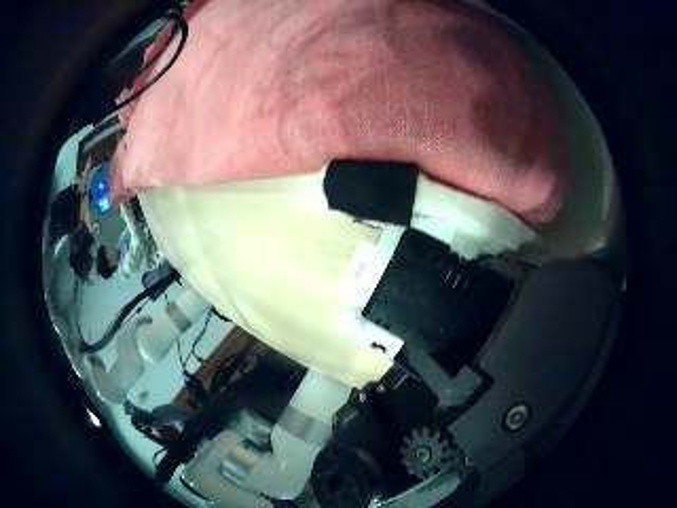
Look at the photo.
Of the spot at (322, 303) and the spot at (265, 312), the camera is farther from the spot at (265, 312).
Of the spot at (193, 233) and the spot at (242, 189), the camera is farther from the spot at (193, 233).
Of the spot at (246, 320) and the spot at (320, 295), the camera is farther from the spot at (246, 320).
